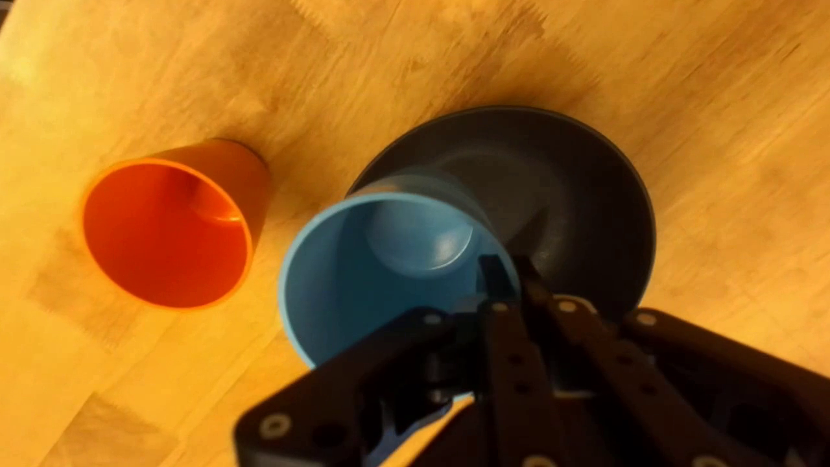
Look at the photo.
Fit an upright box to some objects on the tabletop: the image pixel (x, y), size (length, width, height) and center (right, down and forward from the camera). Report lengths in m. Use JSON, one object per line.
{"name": "orange cup", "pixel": [178, 228], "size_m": [0.076, 0.074, 0.084], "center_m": [-0.115, -0.014, 0.256]}

